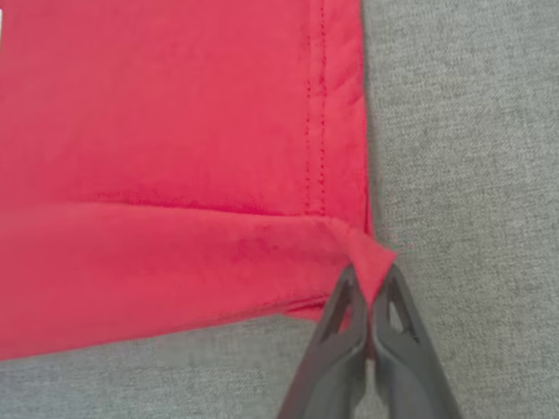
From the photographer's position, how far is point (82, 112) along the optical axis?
180 mm

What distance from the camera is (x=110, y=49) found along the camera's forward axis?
18.2cm

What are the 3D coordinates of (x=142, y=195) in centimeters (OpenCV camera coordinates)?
(-4.5, -0.4, 16.4)

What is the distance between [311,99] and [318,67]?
0.01 metres

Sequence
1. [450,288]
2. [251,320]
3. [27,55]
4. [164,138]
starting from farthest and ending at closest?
1. [27,55]
2. [164,138]
3. [251,320]
4. [450,288]

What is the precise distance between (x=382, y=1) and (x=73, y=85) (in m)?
0.12

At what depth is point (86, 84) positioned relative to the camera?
18.2 cm

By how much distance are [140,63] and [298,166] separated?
71mm

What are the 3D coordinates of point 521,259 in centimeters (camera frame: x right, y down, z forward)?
(7.0, 1.4, 11.6)

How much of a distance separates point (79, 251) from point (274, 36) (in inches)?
3.88

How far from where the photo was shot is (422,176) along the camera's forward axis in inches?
5.20

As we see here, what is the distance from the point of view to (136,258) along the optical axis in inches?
6.27

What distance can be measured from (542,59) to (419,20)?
0.138ft

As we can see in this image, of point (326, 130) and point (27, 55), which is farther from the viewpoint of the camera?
point (27, 55)

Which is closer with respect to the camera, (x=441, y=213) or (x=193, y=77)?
(x=441, y=213)

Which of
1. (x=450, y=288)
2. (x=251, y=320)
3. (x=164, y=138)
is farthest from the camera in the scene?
(x=164, y=138)

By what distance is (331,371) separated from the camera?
71mm

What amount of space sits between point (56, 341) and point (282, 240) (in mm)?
88

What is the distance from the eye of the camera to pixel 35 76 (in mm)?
191

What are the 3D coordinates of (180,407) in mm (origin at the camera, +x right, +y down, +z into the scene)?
(-31, 63, 143)

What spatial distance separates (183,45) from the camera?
0.17m

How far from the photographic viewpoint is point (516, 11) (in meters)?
0.14
